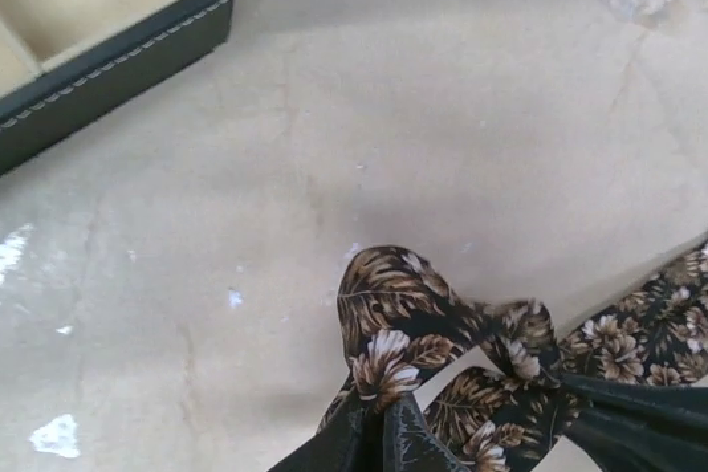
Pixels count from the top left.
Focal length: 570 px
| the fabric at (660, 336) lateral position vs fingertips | right: 5.5 inches |
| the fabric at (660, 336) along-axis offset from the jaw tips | 4.2 inches |
